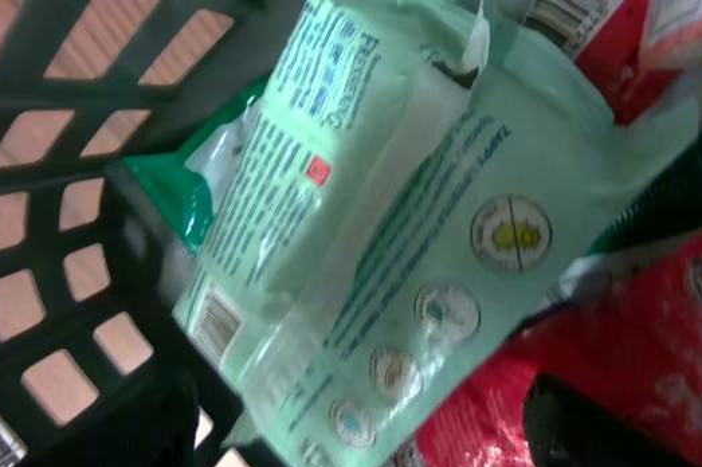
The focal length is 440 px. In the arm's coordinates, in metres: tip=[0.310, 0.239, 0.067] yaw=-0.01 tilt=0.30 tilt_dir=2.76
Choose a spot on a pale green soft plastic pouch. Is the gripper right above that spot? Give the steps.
Pale green soft plastic pouch: at (422, 242)
Going straight down, the gripper lands at: (353, 395)
Offset right in the picture ≈ 0.013 m
Offset up in the picture ≈ 0.036 m
Picture right, in the arm's axes = (cos(yaw), sin(yaw)) = (cos(-0.01), sin(-0.01)) = (1.000, -0.010)
Picture up, in the arm's axes = (-sin(yaw), cos(yaw)) = (0.010, 1.000)
Move = offset right · picture right + offset up · picture up = 0.013 · (1.000, -0.010) + 0.036 · (0.010, 1.000) = (0.013, 0.036) m
Goal = tip + move = (0.310, 0.239) + (0.013, 0.036) = (0.323, 0.275) m
Length of the move = √(0.013² + 0.036²) = 0.038 m
Lined up (within 0.02 m)? 0.038 ≥ 0.02, so no
